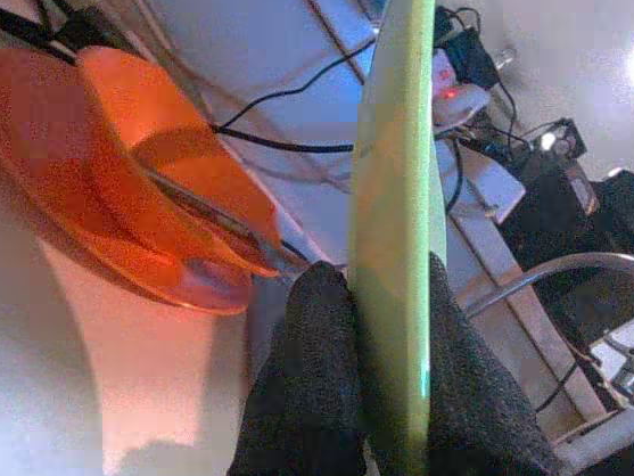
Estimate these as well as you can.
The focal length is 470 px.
What distance separates the point at (x=231, y=219) from the point at (x=192, y=142) in inches?
I get 3.6 inches.
Looking at this photo, what's the depth of the point at (x=192, y=142) in inches?
Roughly 15.0 inches.
How far does the point at (x=565, y=133) lie from the point of view of this shot in inches?
About 28.5 inches from the camera.
Report the point-to-point distance between the point at (x=99, y=253) and the point at (x=285, y=74). I need it in inches.
I get 11.5 inches.
How far back from the lens is the point at (x=99, y=253) in inches?
About 9.7 inches.
Where along the depth axis is the point at (x=231, y=219), counting from the camera in inches?
Around 13.0 inches.
Estimate the distance between the camera and the point at (x=146, y=302). I need it in inches.
Its depth is about 10.7 inches.
which is deeper the point at (x=2, y=285) or the point at (x=285, y=74)
The point at (x=285, y=74) is the farther one.
